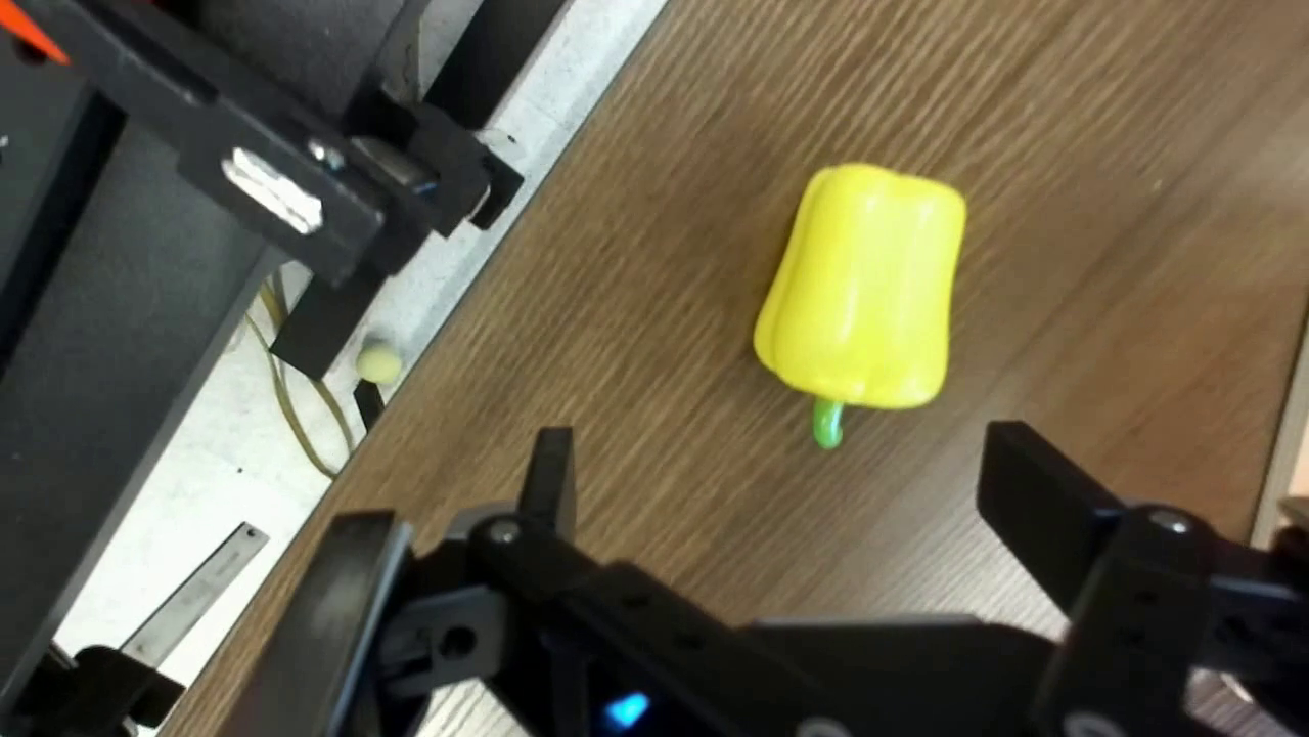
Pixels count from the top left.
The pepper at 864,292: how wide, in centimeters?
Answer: I'd estimate 5.0 cm.
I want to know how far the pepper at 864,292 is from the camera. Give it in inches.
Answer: 7.6 in or so.
